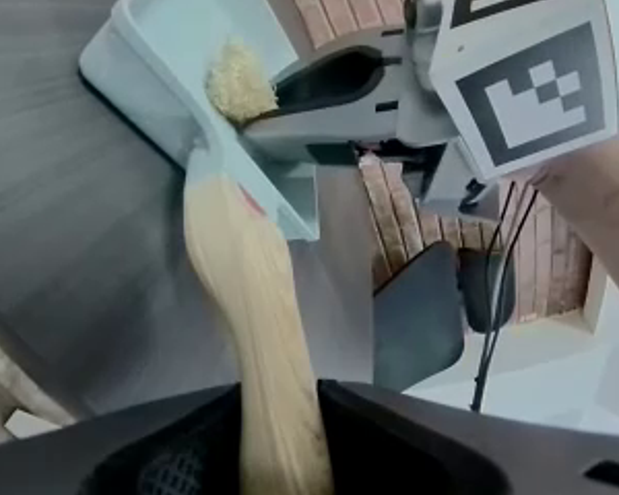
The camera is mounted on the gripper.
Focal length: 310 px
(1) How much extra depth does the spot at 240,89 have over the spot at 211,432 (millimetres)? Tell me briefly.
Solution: Just about 94 mm.
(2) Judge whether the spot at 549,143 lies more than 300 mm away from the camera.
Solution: No
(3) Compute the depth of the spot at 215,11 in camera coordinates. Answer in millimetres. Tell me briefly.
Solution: Depth: 195 mm.
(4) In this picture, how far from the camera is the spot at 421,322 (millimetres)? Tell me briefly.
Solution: Roughly 877 mm.
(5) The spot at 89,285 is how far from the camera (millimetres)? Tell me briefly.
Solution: I'd estimate 82 mm.
